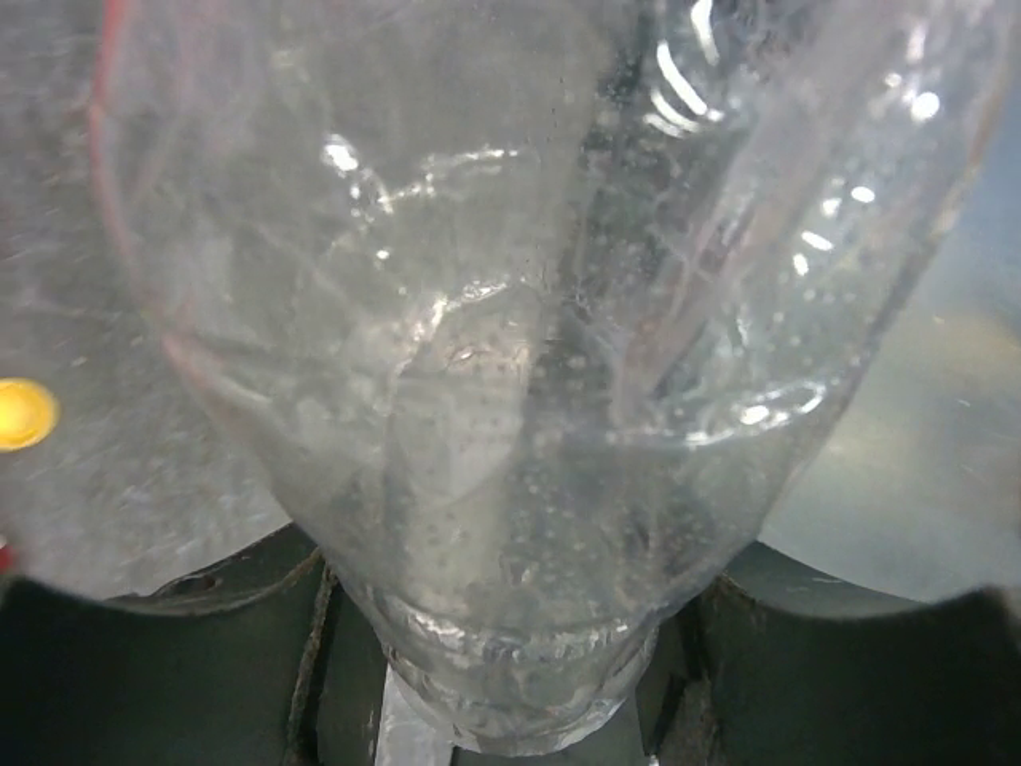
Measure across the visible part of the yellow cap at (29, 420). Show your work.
Actual size: about 2.9 cm
Opposite edges: (29, 380), (29, 446)
Size in pixels = 446 - 380 = 66 px
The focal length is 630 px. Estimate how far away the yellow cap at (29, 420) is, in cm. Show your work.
Depth = focal length * actual size / size in pixels = 630 * 2.9 / 66 = 27.7 cm
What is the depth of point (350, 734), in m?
0.10
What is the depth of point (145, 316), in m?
0.30
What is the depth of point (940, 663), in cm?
3.8
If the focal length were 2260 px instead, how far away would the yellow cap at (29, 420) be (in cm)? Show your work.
Depth = focal length * actual size / size in pixels = 2260 * 2.9 / 66 = 99.3 cm
